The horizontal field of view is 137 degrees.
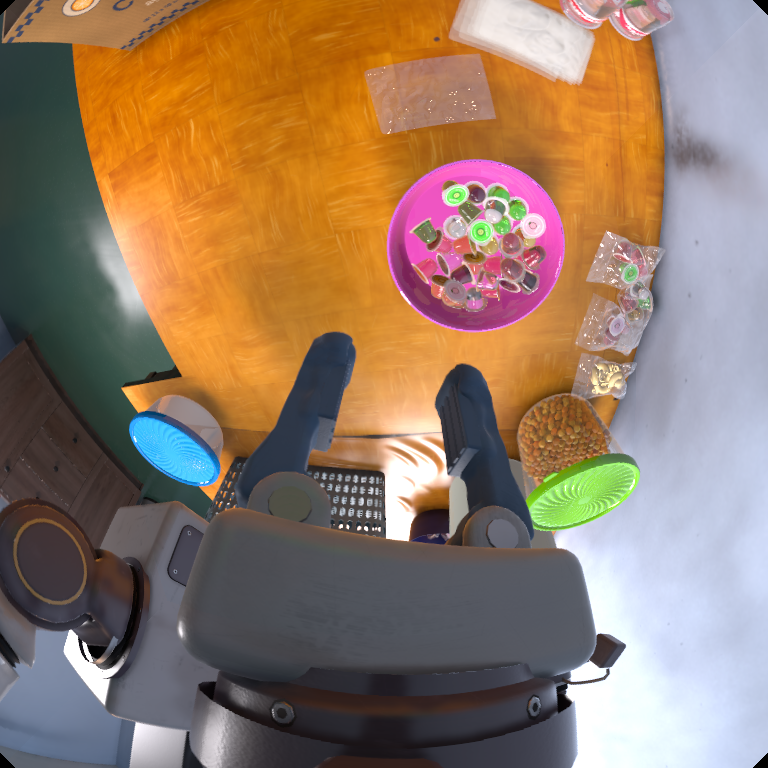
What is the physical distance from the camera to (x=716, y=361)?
267mm

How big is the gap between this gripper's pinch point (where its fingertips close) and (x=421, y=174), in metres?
0.34

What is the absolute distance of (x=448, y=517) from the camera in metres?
0.79

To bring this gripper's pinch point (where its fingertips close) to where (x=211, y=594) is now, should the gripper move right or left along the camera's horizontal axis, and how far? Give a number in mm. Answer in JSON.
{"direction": "left", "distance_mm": 29}

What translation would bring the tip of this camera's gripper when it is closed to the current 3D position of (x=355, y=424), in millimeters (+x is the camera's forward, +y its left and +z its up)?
(504, 61, -84)

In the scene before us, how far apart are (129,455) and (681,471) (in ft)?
8.41

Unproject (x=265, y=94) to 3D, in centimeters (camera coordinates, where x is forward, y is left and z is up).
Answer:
(26.9, 15.0, 36.8)

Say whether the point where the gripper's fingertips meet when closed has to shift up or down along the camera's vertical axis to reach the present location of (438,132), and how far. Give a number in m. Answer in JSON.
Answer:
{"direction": "up", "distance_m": 0.303}

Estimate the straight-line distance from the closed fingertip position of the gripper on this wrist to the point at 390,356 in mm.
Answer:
400

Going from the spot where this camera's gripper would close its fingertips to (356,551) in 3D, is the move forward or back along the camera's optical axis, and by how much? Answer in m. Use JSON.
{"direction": "back", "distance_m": 0.079}

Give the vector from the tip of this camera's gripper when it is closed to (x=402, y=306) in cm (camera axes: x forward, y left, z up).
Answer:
(34.1, -2.2, 11.0)

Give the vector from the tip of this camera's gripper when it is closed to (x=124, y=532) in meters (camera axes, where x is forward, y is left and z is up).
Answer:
(0.101, 0.266, -0.153)

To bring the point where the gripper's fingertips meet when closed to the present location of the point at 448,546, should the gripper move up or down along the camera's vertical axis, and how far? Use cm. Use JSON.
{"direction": "down", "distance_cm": 3.2}

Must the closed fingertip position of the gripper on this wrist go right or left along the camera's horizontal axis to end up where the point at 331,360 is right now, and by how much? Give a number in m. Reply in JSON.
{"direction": "left", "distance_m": 0.022}

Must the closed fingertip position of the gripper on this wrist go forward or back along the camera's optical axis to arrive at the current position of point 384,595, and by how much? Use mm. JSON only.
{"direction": "back", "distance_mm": 84}

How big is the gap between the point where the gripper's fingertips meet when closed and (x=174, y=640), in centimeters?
27.2

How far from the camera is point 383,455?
0.68 meters

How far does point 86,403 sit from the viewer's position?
135.3cm

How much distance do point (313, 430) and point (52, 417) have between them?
2238 mm

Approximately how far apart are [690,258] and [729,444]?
0.868 ft
